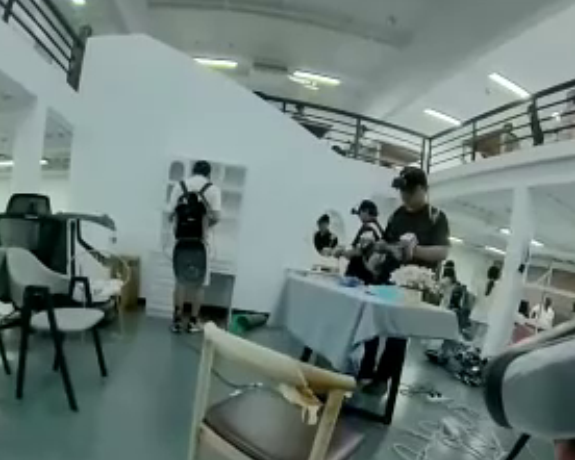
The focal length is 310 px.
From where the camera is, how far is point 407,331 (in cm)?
152.8

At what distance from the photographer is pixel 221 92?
4197mm

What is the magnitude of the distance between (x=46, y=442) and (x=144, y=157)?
364.6 cm

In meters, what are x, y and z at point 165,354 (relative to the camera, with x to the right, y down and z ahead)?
(-0.949, 0.965, 2.217)

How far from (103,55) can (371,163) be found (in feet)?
16.15

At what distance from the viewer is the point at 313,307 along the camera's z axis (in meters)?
1.76

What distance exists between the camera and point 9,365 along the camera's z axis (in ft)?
4.63

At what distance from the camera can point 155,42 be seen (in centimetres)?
407.1

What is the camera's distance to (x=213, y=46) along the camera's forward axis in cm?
765.3

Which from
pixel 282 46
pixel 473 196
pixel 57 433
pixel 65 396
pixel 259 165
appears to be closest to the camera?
pixel 57 433

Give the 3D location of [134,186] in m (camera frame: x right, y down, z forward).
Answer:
(-1.902, -0.646, 3.834)

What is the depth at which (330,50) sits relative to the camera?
761.4cm

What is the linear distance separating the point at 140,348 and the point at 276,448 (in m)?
2.01

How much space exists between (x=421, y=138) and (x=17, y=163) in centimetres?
672.2

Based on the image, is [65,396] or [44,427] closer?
[44,427]

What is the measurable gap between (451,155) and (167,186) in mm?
5534

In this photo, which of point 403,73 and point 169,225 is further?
point 403,73

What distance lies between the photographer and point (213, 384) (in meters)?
1.89

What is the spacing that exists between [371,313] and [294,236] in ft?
9.69

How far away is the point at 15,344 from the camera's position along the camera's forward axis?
5.691 ft

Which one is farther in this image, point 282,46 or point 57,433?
point 282,46

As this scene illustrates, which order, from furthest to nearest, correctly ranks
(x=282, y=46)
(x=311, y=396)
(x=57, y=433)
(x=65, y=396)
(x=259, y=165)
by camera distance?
1. (x=282, y=46)
2. (x=259, y=165)
3. (x=65, y=396)
4. (x=57, y=433)
5. (x=311, y=396)

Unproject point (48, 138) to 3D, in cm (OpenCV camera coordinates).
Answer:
(-398.5, -190.9, 471.0)
